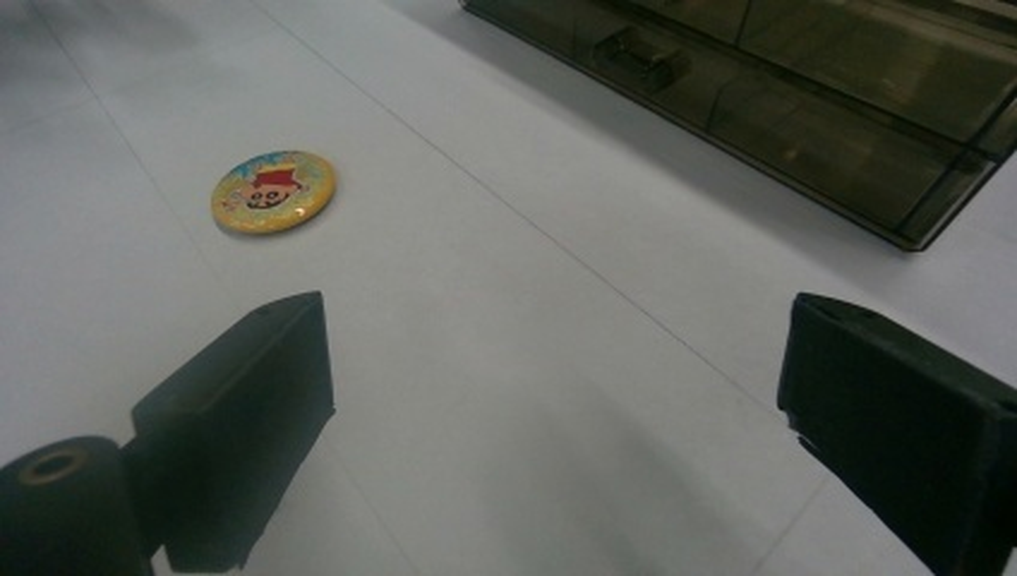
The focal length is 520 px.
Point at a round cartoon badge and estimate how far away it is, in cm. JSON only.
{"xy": [274, 193], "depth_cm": 18.3}
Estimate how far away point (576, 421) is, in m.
0.138
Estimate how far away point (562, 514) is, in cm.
12.5
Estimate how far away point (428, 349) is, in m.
0.152
